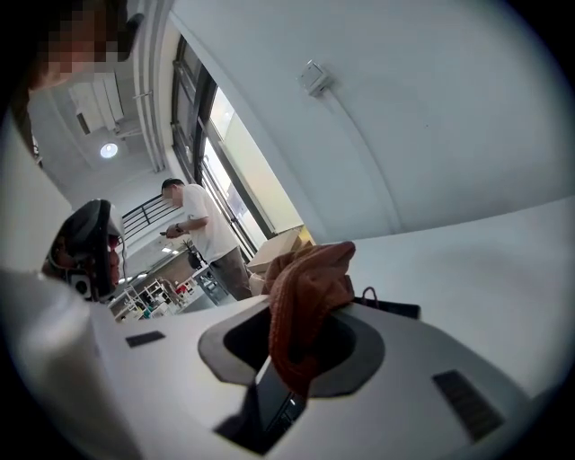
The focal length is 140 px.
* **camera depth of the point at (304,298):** 3 in
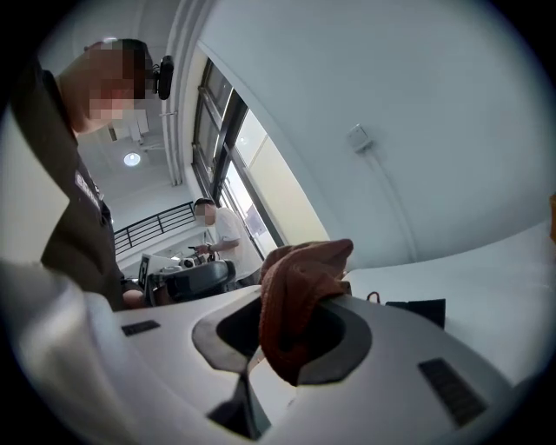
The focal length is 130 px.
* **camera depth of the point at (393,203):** 16 in
